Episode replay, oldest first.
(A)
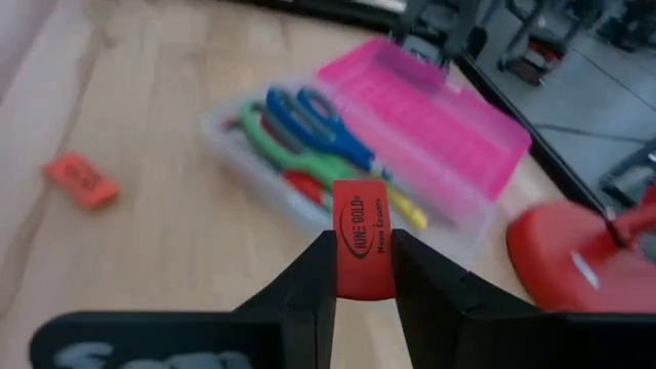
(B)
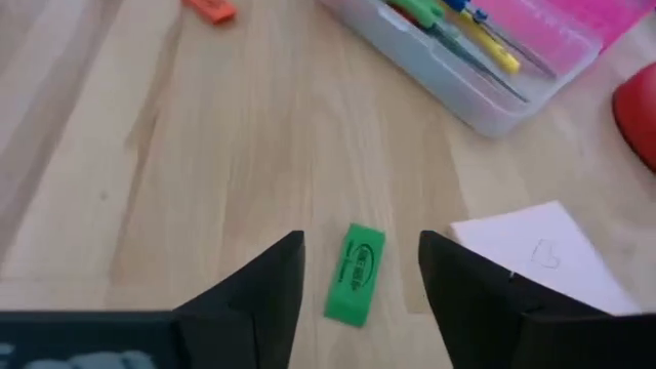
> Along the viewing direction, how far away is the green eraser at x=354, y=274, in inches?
6 inches
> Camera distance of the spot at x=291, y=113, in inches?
9 inches
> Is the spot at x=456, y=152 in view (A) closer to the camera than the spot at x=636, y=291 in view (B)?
No
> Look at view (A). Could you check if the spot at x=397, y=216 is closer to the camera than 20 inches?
Yes
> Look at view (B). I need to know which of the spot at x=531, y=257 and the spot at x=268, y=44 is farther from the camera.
The spot at x=268, y=44
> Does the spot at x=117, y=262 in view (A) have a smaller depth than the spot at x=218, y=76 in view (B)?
Yes
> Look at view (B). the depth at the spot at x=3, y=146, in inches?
7 inches
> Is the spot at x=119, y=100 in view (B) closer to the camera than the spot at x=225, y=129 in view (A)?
Yes
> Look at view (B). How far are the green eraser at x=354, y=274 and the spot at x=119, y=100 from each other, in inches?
7 inches
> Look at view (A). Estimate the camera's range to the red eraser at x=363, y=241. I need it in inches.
4 inches
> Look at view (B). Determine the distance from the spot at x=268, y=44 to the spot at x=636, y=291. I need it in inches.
11 inches
